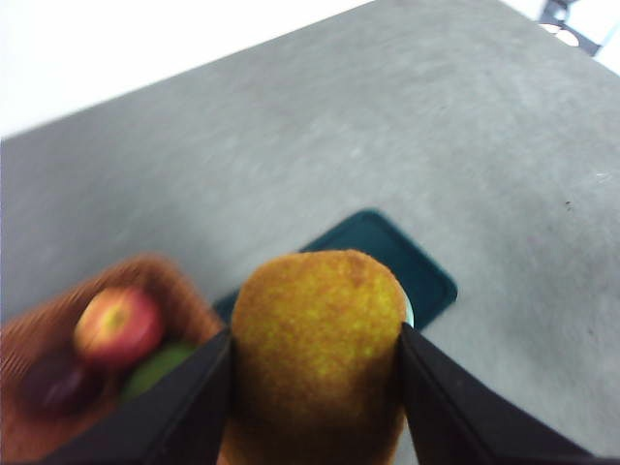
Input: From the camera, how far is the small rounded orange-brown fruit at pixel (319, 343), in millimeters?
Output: 102 millimeters
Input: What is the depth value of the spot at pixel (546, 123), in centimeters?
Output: 72.7 centimeters
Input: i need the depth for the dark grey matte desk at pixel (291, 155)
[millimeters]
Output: 624 millimeters
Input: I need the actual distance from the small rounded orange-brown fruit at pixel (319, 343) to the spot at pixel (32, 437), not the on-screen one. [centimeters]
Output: 39.6 centimeters
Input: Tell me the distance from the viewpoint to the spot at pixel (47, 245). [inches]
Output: 19.8 inches
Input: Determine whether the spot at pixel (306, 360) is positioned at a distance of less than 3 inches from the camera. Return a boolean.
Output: False
